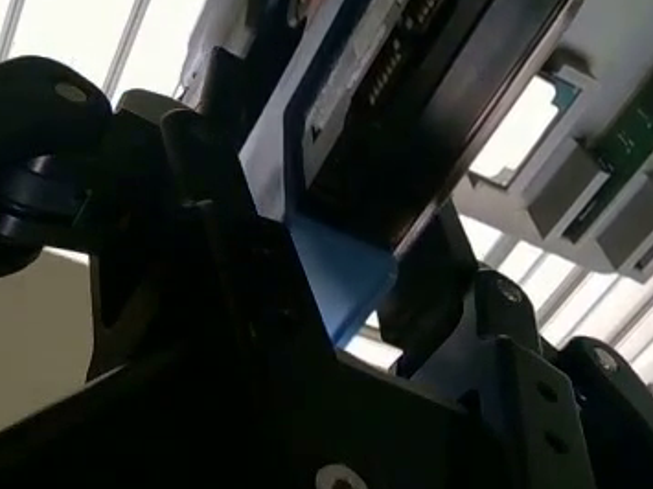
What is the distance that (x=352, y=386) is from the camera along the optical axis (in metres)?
0.087

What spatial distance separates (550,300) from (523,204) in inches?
2.56

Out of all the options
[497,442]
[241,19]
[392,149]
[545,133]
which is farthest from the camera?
[545,133]

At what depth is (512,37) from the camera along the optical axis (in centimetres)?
10.0

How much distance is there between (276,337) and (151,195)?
0.124 ft

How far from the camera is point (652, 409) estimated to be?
11.1 cm

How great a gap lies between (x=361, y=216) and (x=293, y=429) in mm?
51

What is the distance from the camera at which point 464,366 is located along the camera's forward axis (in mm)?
108

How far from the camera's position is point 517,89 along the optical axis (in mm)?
106

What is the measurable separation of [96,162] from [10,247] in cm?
1.7

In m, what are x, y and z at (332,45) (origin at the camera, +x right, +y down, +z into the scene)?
(0.001, -0.037, 0.131)

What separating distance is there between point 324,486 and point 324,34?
9.0 cm

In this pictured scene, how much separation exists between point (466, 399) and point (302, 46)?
8.0cm

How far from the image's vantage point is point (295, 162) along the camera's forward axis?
122 millimetres

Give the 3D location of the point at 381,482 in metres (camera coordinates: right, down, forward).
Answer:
(0.005, 0.022, 0.071)

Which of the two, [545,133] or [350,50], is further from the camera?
[545,133]

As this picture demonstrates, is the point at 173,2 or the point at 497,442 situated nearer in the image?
the point at 497,442

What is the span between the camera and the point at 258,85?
16.9 cm

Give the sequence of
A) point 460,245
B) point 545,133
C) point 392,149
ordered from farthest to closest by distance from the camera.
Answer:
point 545,133, point 460,245, point 392,149

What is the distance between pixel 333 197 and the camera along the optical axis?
0.114 metres

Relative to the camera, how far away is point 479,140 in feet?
0.360

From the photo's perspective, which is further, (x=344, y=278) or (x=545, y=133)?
(x=545, y=133)

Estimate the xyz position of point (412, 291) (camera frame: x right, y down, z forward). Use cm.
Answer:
(1.5, 0.8, 13.4)
